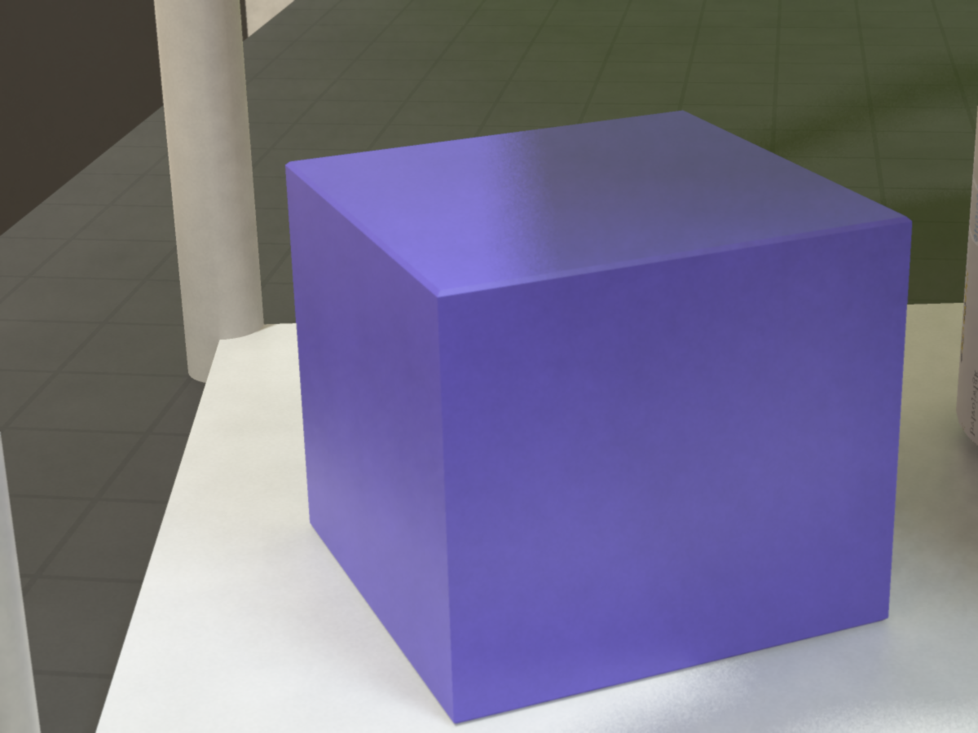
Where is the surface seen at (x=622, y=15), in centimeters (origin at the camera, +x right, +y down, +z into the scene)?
(6.7, -17.7, 96.0)

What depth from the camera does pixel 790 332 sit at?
0.331m

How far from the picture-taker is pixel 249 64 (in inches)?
34.61

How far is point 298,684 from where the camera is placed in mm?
347

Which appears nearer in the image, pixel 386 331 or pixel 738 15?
pixel 386 331

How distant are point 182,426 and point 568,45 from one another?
18.02 inches

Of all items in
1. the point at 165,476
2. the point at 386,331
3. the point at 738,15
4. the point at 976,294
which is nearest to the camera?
the point at 386,331

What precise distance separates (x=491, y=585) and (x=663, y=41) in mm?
615

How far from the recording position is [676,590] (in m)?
0.341

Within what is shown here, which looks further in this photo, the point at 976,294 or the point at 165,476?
the point at 165,476

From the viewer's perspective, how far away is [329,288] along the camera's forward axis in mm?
361

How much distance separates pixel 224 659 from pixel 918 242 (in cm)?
33.3

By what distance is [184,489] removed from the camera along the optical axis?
425mm

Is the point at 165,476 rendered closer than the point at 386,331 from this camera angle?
No

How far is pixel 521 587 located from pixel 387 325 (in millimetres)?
51

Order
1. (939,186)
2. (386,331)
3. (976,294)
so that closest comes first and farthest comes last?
1. (386,331)
2. (976,294)
3. (939,186)

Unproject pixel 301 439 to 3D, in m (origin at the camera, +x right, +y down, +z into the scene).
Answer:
(-0.044, 0.017, 0.449)

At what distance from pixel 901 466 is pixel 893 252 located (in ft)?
0.344

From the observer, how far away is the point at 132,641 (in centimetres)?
36.3

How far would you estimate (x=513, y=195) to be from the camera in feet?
1.150

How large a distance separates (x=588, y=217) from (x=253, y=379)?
0.170 meters

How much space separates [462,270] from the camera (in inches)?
12.27

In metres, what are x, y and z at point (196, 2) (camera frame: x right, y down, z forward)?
(-0.074, -0.092, 0.478)
